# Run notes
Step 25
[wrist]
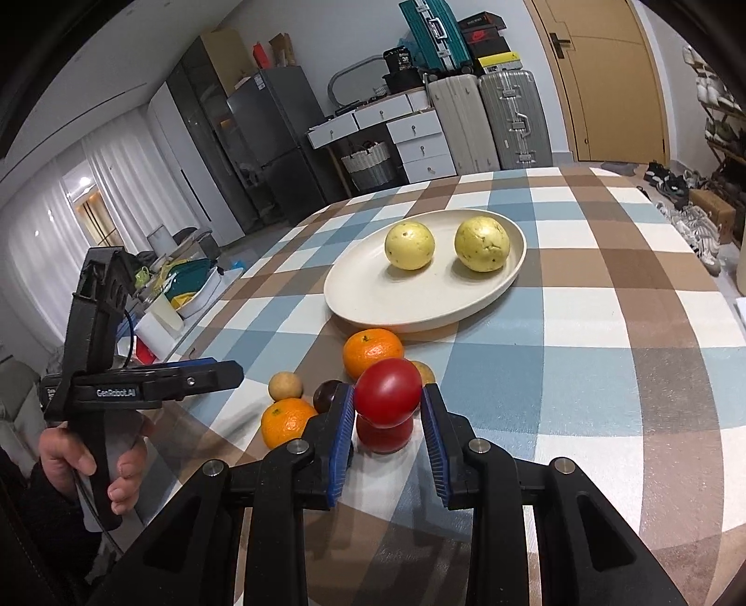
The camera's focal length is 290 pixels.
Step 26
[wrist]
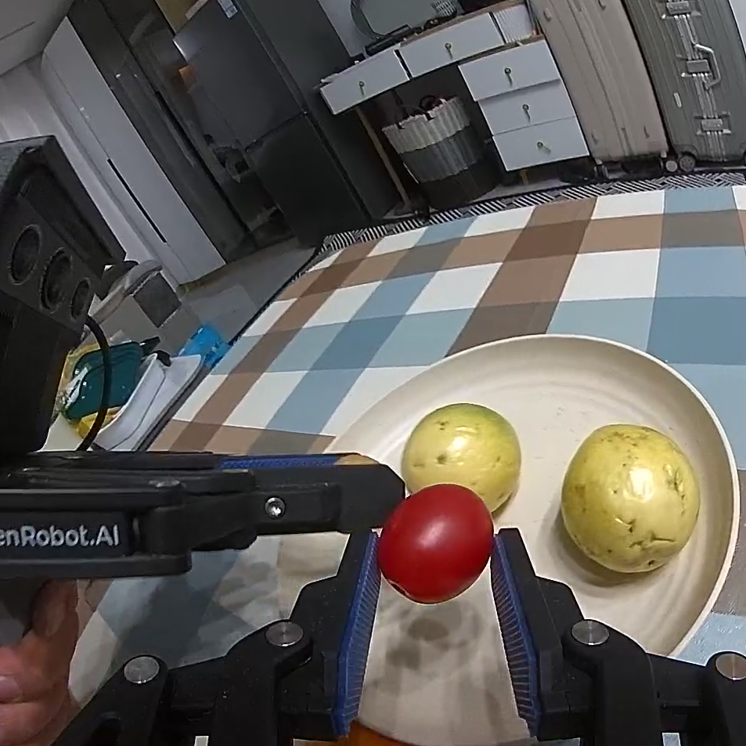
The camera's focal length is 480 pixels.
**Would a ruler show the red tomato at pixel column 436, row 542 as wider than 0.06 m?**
no

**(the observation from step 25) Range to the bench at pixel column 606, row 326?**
0.159 m

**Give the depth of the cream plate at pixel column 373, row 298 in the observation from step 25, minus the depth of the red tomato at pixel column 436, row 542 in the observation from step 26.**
0.165 m

